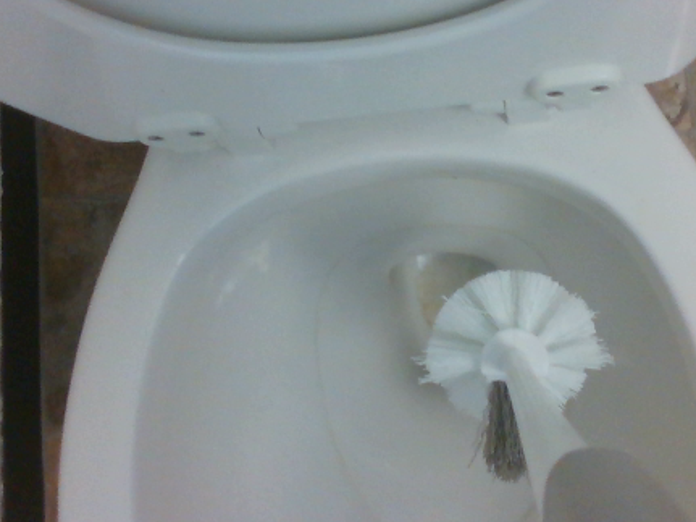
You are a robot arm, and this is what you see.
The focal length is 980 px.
Input: Which has the larger distance to the camera, point (412,409) or point (123,272)? Reply in plain English.
Output: Looking at point (412,409) and point (123,272), the one further back is point (412,409).
Input: Please report the distance between the lens and point (630,353). Reply in plain English.
Output: Point (630,353) appears at a camera distance of 53.6 centimeters.
Input: Distance between point (176,134) and point (333,172) please
Reply in plain English.
Output: Measured point to point, point (176,134) and point (333,172) are 8.7 centimeters apart.
